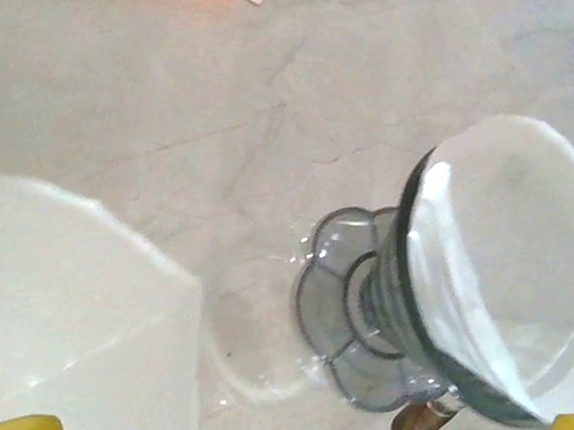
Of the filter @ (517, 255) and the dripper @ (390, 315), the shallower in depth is the dripper.
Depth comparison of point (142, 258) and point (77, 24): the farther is point (77, 24).
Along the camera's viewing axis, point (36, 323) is 16 centimeters out.
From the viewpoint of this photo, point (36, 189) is 14 centimeters away.
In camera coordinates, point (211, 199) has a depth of 36 centimeters.
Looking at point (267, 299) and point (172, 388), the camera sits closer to point (172, 388).
